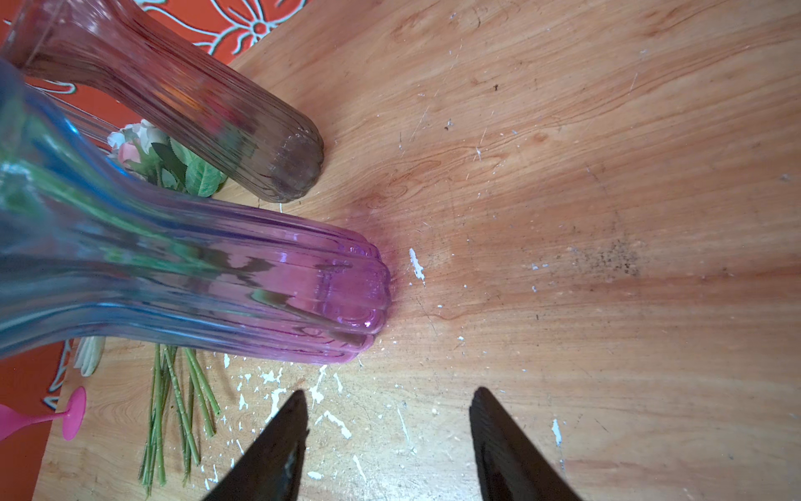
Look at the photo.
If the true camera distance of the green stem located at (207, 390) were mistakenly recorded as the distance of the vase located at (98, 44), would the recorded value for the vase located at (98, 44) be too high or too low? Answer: too high
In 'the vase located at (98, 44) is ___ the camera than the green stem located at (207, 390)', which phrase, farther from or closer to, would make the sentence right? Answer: closer to
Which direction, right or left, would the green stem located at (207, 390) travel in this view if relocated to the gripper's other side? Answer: right
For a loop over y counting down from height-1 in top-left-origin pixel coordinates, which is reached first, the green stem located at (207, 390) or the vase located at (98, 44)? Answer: the green stem
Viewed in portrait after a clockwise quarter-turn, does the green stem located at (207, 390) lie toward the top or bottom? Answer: top
